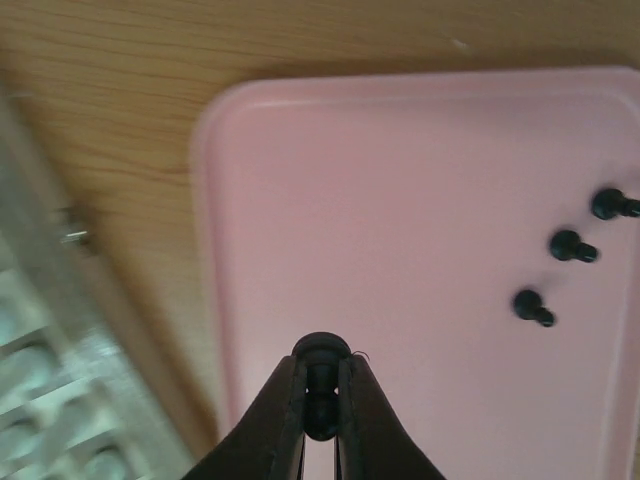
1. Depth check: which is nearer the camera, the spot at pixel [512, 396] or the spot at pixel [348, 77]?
The nearer one is the spot at pixel [348, 77].
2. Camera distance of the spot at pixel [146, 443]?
Around 19.3 cm.
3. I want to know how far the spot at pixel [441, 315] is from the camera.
Looks like 20.6 cm.
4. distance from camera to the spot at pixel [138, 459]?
It's roughly 19.6 cm from the lens.
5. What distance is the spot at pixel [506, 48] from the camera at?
18.1 cm or so.
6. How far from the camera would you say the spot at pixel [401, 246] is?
Roughly 19.8 cm.
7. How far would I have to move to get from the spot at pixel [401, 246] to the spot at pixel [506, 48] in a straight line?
~10.5 cm
